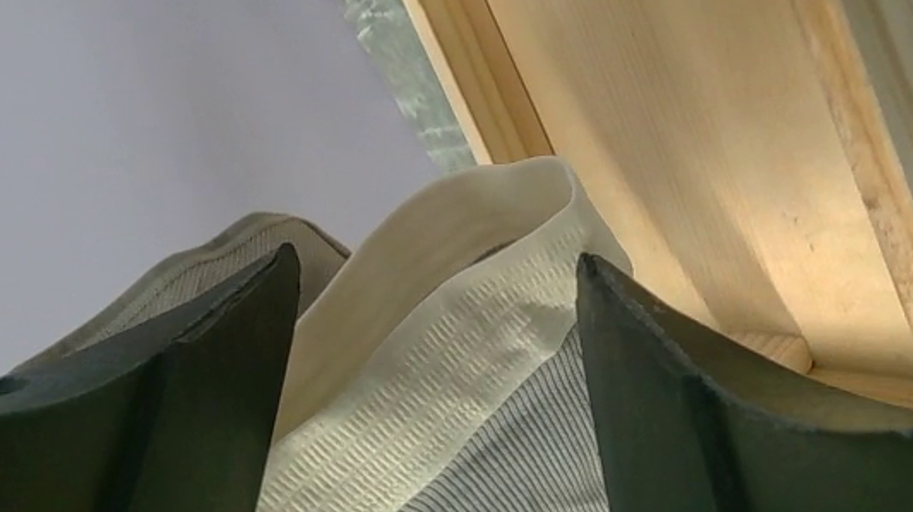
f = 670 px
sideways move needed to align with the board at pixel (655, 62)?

9.9 centimeters to the right.

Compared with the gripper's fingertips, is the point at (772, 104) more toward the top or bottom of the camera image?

Top.

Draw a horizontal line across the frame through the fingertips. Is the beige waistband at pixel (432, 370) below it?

Yes.

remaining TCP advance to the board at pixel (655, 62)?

Approx. 18.1 centimeters.

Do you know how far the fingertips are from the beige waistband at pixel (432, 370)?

Approx. 2.8 centimeters.

